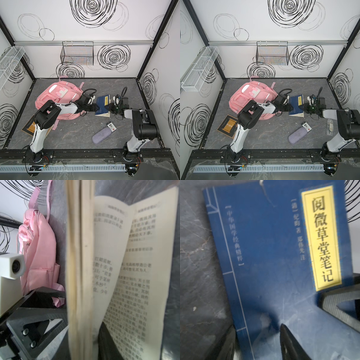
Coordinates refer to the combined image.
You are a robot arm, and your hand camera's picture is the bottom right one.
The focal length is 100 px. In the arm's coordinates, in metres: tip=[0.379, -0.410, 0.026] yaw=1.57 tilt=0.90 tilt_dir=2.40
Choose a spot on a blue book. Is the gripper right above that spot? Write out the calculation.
Blue book: at (271, 242)
Spot straight below the gripper: (257, 329)
Offset right in the picture ≈ 0.000 m
Offset up in the picture ≈ 0.074 m
Picture right, in the arm's axes = (cos(yaw), sin(yaw)) = (cos(1.57), sin(1.57)) = (0.001, 1.000)
Picture up, in the arm's axes = (-sin(yaw), cos(yaw)) = (-1.000, 0.001)
Move = offset right × picture right + offset up × picture up = 0.000 × (0.001, 1.000) + 0.074 × (-1.000, 0.001) = (-0.074, 0.000) m
Goal = tip + move = (0.379, -0.410) + (-0.074, 0.000) = (0.305, -0.410) m
Distance to move = √((-0.074)² + 0.000²) = 0.074 m
Lined up (within 0.02 m)? 0.074 ≥ 0.02, so no
